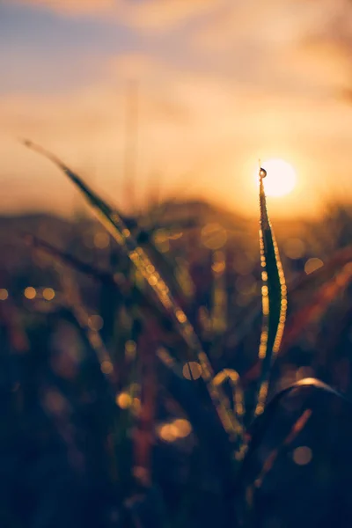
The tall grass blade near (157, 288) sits 28.8 centimeters from the camera.
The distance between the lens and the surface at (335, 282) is 32.8 centimeters.
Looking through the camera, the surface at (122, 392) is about 35.0 centimeters away.
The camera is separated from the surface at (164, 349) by 34.7 centimeters.
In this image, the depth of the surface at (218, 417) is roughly 28.7 centimeters.
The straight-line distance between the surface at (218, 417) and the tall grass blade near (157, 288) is 4.6 centimeters.
